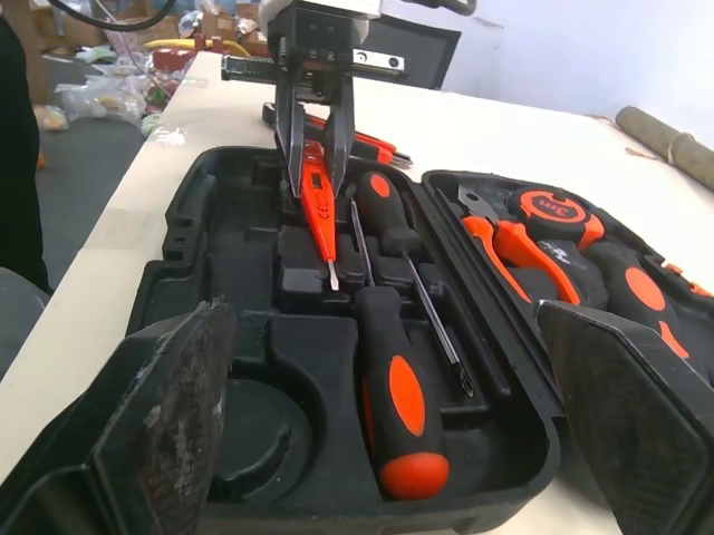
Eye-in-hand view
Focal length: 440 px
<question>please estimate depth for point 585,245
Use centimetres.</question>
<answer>30.7cm</answer>
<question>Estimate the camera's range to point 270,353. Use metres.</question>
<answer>0.170m</answer>
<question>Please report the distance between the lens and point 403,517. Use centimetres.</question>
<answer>12.2cm</answer>
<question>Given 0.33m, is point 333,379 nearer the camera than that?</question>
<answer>yes</answer>
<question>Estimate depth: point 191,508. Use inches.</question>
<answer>2.7in</answer>
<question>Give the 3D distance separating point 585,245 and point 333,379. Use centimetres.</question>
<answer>23.0cm</answer>
